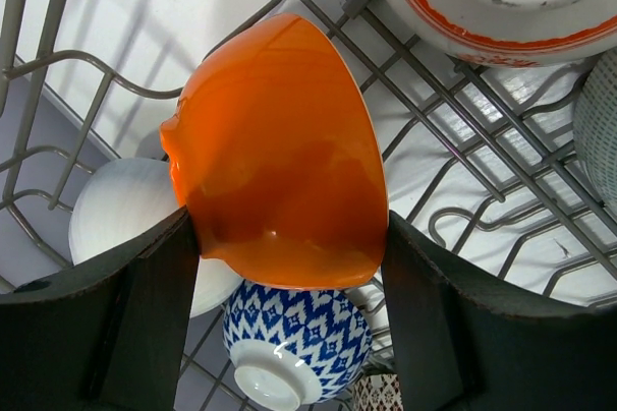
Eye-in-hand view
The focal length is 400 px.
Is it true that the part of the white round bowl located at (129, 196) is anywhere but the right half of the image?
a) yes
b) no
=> a) yes
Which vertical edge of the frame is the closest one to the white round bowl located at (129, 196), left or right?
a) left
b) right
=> a) left
